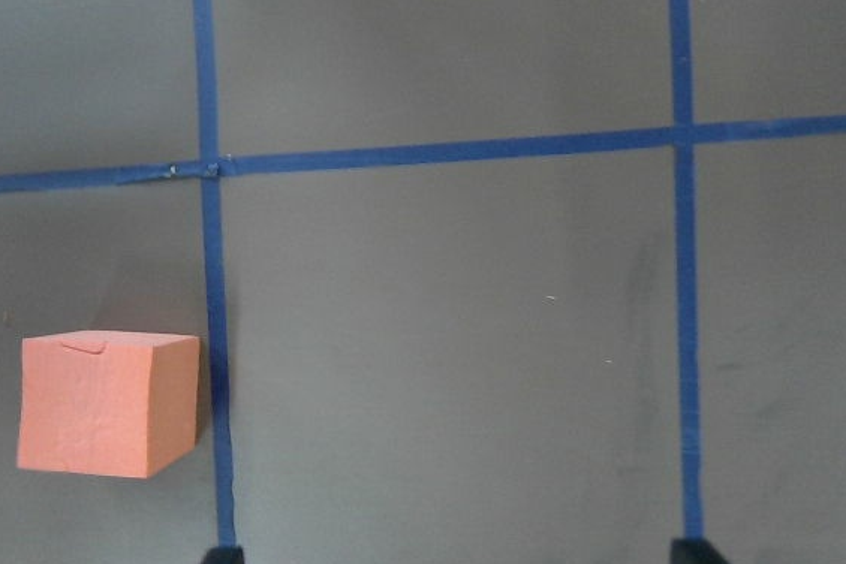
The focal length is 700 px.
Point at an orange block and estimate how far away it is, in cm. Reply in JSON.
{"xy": [110, 397], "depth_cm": 30.8}
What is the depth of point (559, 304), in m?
0.355
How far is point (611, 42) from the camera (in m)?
0.347
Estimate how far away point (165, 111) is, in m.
0.362
